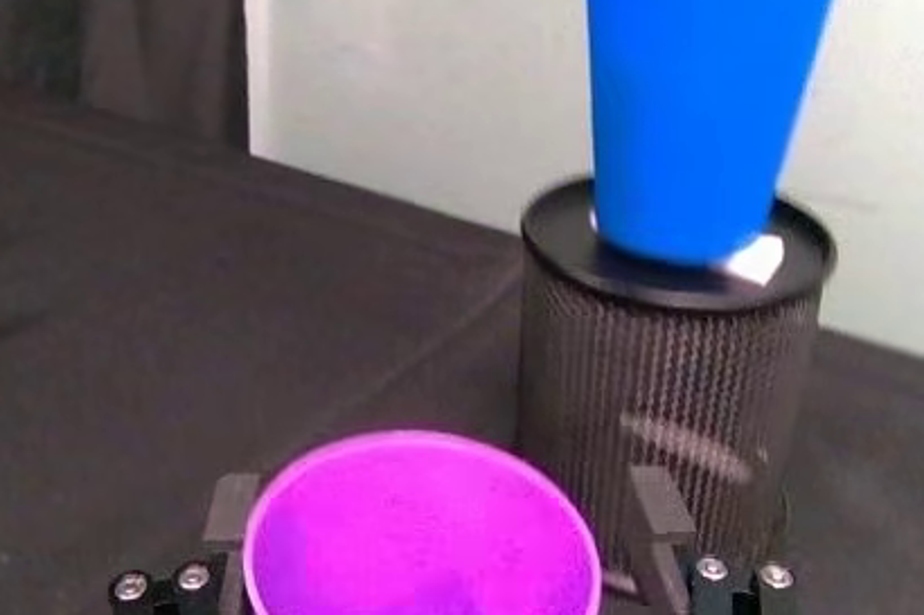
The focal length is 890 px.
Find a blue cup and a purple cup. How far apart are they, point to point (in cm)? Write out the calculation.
Blue cup: at (706, 5), depth ≈ 19.5 cm
Purple cup: at (411, 557), depth ≈ 17.0 cm
Offset across the image ≈ 13.0 cm
Depth offset = 19.5 − 17.0 = 2.5 cm
Total distance = √(offset across the image² + depth offset²) = √(13.0² + 2.5²) = 13.2 cm
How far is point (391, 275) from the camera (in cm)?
44.3
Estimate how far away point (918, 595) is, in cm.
25.3
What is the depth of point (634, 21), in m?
0.208
